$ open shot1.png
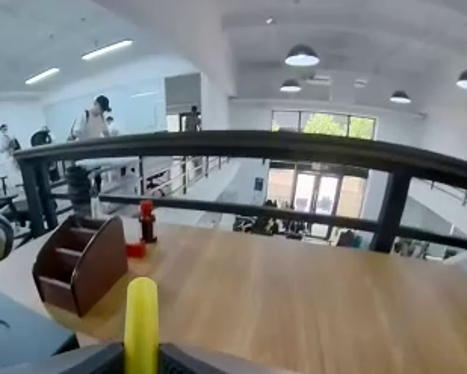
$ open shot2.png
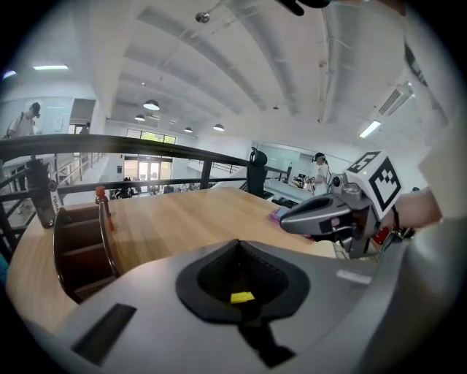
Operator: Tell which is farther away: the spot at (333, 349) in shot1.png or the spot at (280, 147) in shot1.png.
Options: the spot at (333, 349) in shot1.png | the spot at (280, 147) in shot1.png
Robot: the spot at (280, 147) in shot1.png
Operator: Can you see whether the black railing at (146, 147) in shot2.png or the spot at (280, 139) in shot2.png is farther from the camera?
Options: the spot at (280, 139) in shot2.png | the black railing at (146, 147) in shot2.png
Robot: the spot at (280, 139) in shot2.png
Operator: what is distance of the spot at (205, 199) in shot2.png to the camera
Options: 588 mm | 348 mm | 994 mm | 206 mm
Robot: 588 mm
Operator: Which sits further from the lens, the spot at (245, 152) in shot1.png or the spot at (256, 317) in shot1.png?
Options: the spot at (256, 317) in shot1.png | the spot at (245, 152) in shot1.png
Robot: the spot at (245, 152) in shot1.png
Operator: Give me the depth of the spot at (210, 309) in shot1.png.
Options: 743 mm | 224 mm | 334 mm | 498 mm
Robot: 334 mm
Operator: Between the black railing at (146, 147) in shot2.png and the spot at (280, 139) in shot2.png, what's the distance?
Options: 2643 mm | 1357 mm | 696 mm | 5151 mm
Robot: 5151 mm
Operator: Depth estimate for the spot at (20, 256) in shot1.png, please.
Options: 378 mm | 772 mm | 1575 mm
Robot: 378 mm
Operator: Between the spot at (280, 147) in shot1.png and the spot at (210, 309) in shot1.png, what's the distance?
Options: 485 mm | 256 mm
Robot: 485 mm
